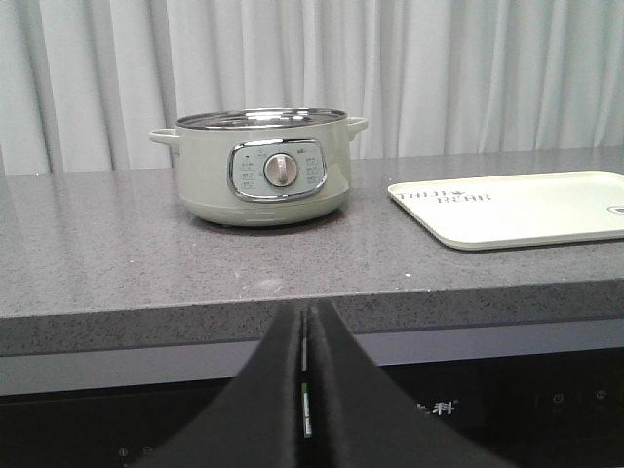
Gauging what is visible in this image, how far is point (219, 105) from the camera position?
1.021 metres

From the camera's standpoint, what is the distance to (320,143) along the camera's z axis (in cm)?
59.1

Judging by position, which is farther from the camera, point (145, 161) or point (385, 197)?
point (145, 161)

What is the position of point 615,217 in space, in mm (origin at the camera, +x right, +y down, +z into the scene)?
(382, 6, 588)

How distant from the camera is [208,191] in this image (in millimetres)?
595

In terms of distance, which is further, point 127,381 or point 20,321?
point 127,381

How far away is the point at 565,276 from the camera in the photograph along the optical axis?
0.444m

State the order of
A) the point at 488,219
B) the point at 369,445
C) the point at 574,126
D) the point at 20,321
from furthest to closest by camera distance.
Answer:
the point at 574,126 > the point at 488,219 > the point at 20,321 > the point at 369,445

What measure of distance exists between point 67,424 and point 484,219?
512 millimetres

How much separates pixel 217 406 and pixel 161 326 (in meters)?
0.393

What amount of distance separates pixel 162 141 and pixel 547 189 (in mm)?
563

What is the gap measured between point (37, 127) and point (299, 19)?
587 mm

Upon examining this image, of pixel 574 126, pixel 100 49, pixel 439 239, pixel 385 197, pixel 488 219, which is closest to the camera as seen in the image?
pixel 439 239

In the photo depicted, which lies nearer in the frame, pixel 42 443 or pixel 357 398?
pixel 357 398

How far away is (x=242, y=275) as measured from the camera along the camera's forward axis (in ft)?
1.612

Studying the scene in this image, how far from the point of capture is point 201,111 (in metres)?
1.008

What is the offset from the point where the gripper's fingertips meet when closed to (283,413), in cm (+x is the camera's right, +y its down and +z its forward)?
(-0.3, -0.1, -4.9)

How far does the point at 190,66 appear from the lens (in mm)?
980

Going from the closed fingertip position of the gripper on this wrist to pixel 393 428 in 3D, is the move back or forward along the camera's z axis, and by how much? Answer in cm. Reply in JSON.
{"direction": "back", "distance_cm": 5.3}

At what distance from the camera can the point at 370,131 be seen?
103.3 cm

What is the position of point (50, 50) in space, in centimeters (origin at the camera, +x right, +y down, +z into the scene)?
(-49.2, -32.2, 96.1)

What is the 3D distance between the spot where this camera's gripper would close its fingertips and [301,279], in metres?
0.361

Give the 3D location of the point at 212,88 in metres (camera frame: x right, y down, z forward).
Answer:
(-0.182, -0.259, 1.003)

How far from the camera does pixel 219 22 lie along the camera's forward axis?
3.202ft

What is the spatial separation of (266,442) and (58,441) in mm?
509

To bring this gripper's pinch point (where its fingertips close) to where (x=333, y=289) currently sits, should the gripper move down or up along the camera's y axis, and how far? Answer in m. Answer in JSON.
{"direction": "down", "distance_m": 0.042}

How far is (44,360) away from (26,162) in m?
0.721
